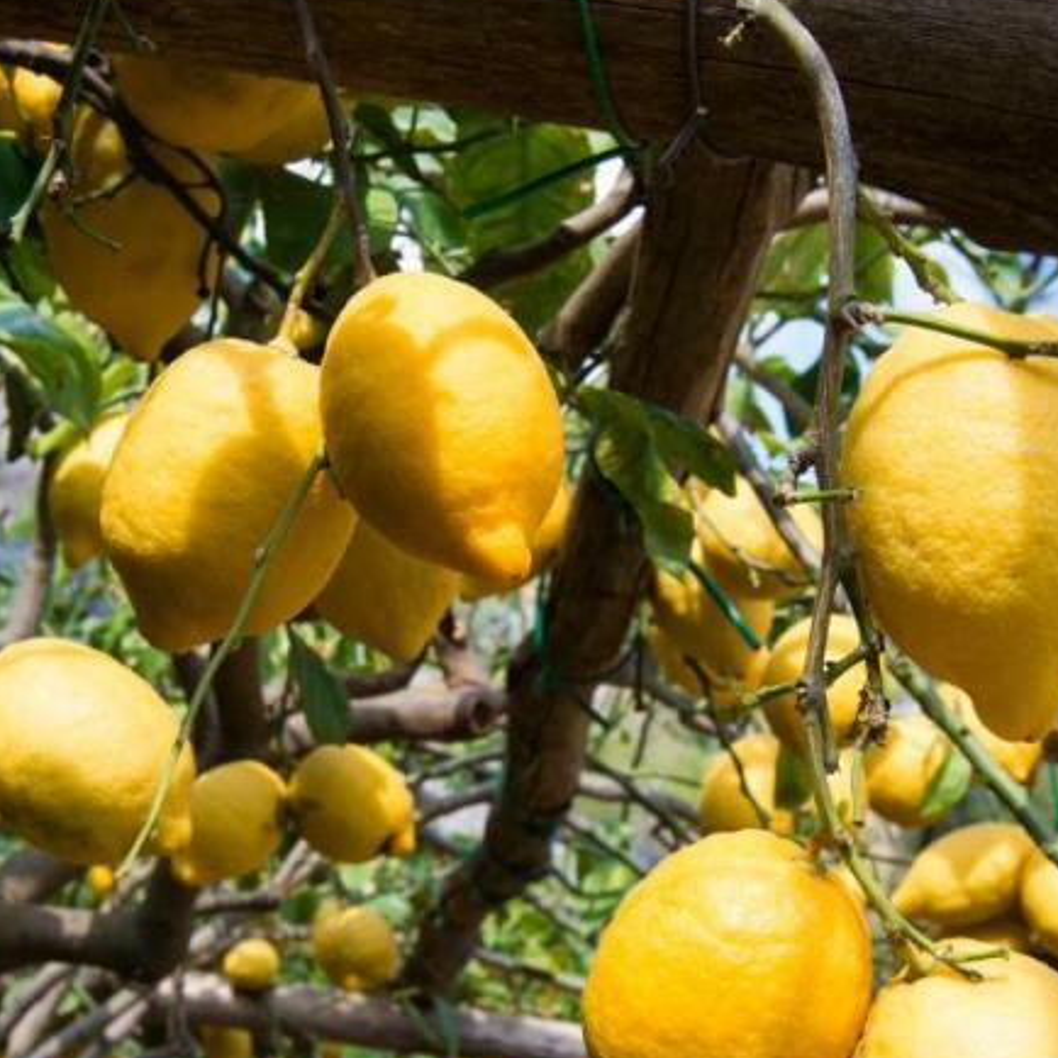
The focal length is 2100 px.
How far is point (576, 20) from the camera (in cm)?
59.1
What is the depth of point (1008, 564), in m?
0.468
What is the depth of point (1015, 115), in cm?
58.3
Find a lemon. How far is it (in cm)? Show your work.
Location: (990, 513)
Endpoints: (956, 305), (1029, 737)
Size in the image = √((1029 - 956)² + (737 - 305)²) = 438 px
Real size ≈ 9.9 cm
Depth = focal length · real size / size in the image = 2100 · 9.9 / 438 = 47.5 cm
